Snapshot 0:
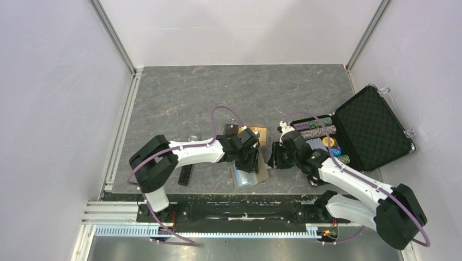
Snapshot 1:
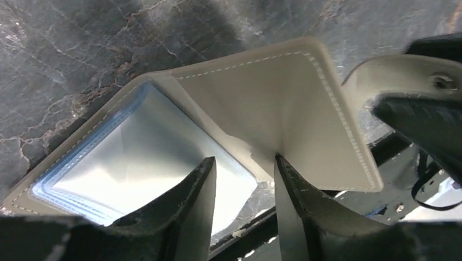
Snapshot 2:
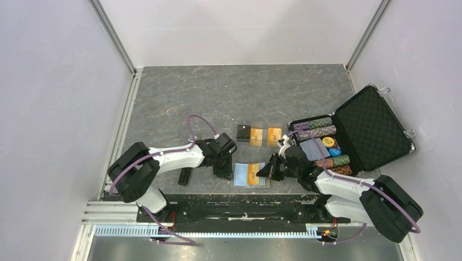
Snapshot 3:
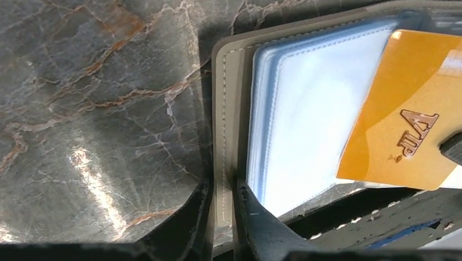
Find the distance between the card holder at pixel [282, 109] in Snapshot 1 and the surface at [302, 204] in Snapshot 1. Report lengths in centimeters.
4.5

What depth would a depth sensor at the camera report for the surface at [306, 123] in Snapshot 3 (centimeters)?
13.6

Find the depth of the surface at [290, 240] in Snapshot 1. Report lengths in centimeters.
9.2

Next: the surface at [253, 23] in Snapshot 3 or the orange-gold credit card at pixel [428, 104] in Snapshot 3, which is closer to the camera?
surface at [253, 23] in Snapshot 3

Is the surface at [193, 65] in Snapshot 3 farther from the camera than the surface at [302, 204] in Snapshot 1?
yes

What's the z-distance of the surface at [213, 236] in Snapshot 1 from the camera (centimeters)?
21.0

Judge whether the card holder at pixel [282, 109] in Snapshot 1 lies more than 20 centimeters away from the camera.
no

